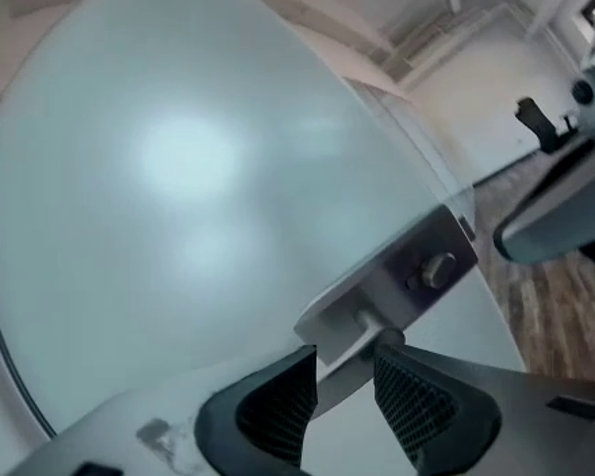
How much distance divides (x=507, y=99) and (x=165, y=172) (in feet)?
15.089

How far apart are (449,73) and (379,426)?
16.107ft

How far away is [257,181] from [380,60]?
4.602 meters

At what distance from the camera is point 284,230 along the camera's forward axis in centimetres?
22.9

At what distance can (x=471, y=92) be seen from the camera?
2369 millimetres

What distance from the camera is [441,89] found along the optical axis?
2766 millimetres

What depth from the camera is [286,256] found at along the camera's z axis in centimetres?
22.6

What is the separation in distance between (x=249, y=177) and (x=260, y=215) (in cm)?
4.7

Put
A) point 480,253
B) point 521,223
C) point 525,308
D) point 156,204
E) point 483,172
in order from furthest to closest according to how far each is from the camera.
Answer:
point 483,172 → point 480,253 → point 525,308 → point 156,204 → point 521,223

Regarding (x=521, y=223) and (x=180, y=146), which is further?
(x=180, y=146)

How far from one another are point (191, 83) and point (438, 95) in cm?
453.9

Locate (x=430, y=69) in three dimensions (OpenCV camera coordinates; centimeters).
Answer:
(234.4, -332.8, 272.6)

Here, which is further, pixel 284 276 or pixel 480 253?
pixel 480 253

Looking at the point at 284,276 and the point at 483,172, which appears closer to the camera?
the point at 284,276

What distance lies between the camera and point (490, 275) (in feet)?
3.690

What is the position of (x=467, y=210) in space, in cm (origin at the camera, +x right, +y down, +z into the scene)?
(224.2, -40.2, 212.7)

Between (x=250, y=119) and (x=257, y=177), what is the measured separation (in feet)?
0.279

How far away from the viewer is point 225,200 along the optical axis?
0.753 ft

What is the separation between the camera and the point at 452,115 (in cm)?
274.6

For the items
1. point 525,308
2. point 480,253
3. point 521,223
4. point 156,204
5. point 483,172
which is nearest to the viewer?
point 521,223

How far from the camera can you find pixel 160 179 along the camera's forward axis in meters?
0.228

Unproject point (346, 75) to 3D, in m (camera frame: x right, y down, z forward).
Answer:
(0.536, -2.132, 2.206)

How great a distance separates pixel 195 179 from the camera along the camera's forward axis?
231 millimetres
